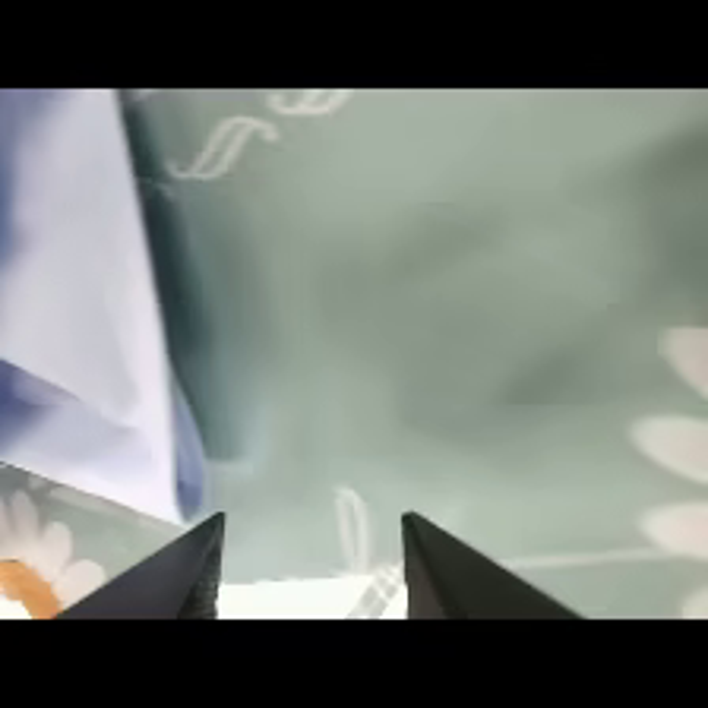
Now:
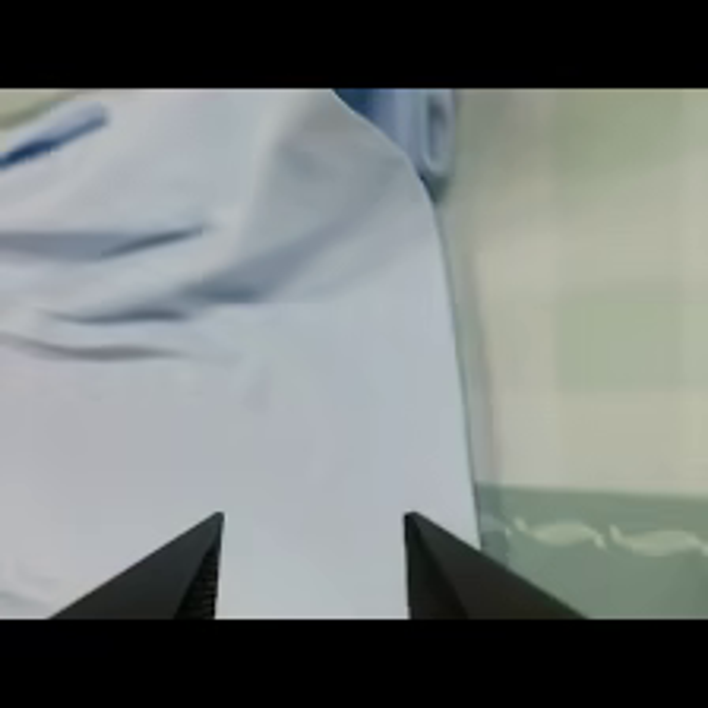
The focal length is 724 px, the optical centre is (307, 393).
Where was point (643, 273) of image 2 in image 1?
out of view
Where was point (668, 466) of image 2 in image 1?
out of view
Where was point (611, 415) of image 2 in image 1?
out of view
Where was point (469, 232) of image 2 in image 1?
out of view
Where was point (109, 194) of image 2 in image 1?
out of view
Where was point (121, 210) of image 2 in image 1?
out of view
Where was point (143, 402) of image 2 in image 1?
out of view
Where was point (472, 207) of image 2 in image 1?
out of view
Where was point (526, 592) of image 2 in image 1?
on the gripper
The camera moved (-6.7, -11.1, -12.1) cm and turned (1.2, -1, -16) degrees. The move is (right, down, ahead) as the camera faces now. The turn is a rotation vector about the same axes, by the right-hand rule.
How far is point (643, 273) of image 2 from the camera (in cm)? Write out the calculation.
Match in image 1: out of view, so can't triangulate
Depth by eye ≈ 24.3 cm
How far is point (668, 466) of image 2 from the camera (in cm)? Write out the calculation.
Match in image 1: out of view, so can't triangulate
Depth by eye ≈ 25.1 cm
